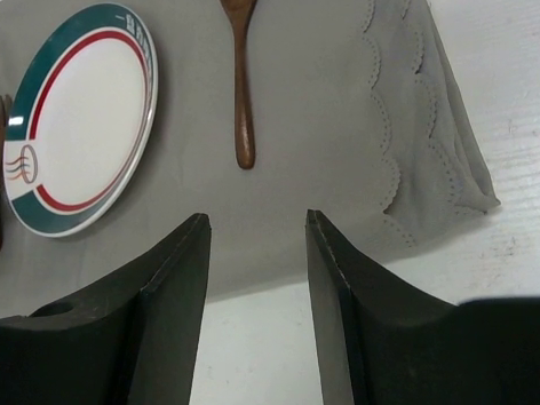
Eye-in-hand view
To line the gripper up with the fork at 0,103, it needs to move 27 cm to the left.
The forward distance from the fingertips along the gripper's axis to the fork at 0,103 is 26 cm.
